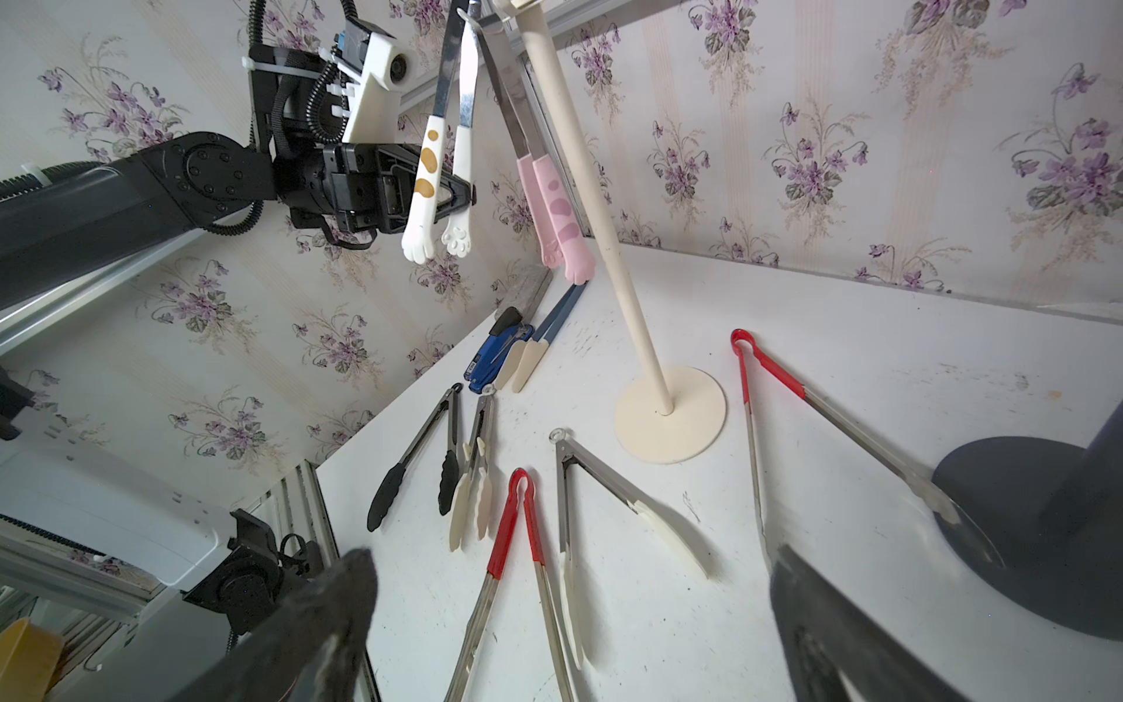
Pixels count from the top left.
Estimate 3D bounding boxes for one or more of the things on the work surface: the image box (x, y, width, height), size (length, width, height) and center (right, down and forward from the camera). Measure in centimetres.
metal tongs beige tips: [449, 384, 46, 167], [24.7, 5.0, 3.1], [-11.1, 13.0, 55.8] cm

